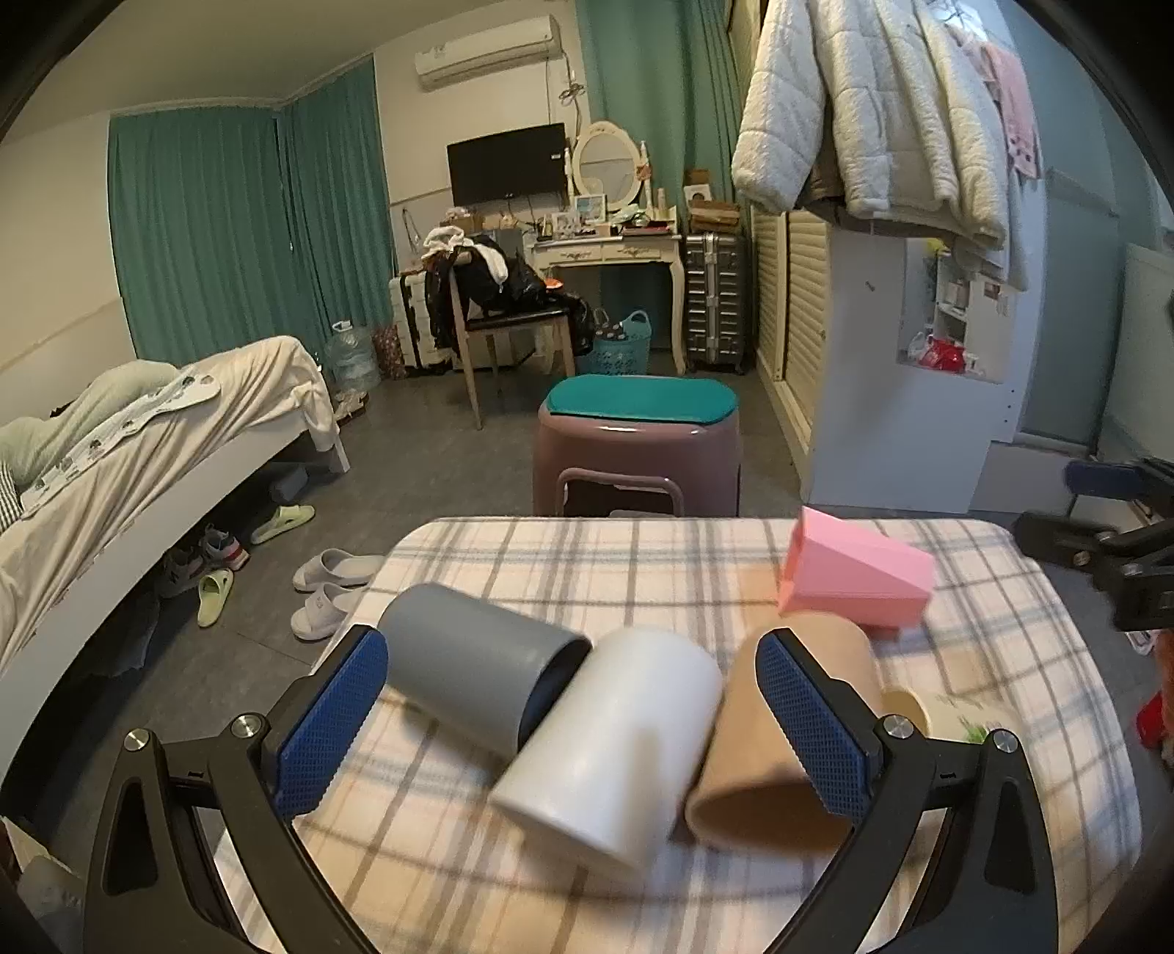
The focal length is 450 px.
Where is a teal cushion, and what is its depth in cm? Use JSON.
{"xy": [642, 399], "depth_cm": 69.8}
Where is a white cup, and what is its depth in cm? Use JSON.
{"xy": [617, 749], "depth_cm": 14.4}
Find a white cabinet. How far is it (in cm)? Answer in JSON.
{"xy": [903, 368], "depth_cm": 87.6}
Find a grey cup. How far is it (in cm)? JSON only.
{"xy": [470, 679], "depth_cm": 18.3}
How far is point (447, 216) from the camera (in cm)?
211.0
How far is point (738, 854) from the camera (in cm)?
14.7
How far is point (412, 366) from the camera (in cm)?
260.8
